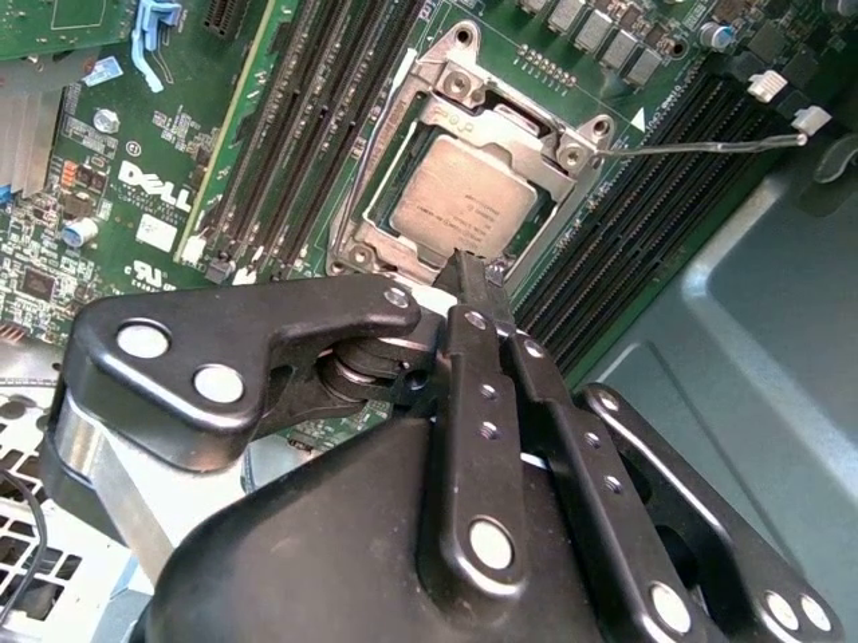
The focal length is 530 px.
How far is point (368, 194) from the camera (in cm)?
19.2
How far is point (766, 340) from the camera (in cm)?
17.0
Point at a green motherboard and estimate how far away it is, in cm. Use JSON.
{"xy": [212, 181], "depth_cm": 16.4}
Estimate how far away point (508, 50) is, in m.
0.169
